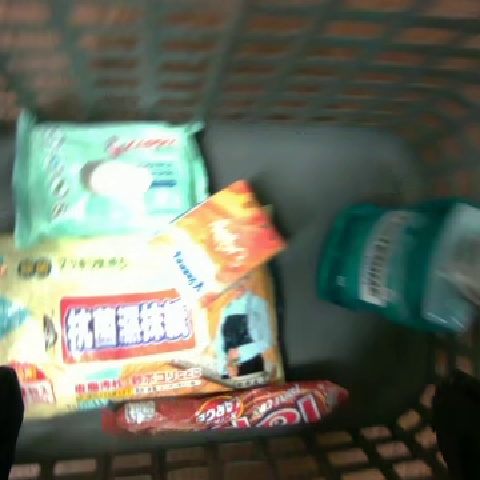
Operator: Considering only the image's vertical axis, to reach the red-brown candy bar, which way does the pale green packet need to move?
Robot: down
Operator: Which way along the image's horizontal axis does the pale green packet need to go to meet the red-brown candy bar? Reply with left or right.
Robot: right
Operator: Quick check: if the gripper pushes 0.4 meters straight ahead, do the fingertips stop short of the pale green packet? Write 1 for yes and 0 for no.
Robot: 0
